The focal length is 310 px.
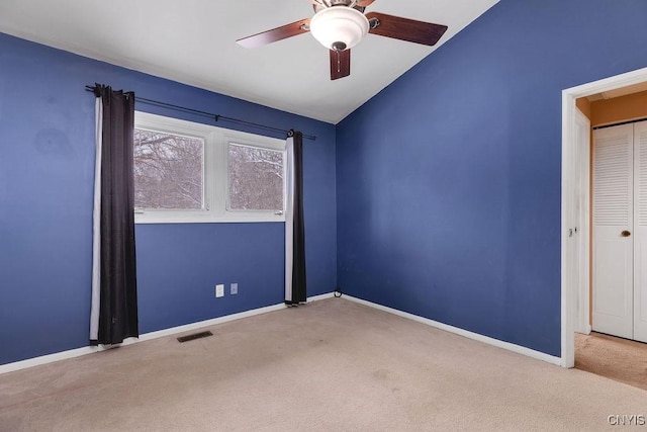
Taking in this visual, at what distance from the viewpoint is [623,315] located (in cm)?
285

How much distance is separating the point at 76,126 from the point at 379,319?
10.7ft

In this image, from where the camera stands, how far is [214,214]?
3.26 metres

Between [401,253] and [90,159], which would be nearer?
[90,159]

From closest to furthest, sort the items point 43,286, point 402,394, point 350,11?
point 350,11 → point 402,394 → point 43,286

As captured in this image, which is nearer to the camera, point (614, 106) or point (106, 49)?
point (106, 49)

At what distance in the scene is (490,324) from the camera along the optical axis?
2707mm

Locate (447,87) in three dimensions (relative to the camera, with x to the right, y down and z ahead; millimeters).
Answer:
(1216, -1261, 3053)

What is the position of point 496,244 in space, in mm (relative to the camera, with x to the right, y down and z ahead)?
(1499, 245, 2688)

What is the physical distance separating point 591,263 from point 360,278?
7.83 ft

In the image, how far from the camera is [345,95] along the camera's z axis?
3.69 metres

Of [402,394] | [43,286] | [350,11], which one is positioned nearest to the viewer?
[350,11]

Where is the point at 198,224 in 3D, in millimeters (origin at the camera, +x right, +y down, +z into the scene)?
(-1261, 82, 3139)

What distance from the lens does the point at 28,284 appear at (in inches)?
90.5

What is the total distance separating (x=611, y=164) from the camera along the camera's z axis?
9.67ft

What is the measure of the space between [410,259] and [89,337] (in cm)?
302

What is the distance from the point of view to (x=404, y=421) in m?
1.67

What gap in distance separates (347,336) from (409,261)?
108 cm

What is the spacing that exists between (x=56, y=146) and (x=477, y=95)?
139 inches

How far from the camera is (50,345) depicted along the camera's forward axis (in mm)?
2375

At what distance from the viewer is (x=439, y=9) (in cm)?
261

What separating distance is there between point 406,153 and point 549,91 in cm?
135
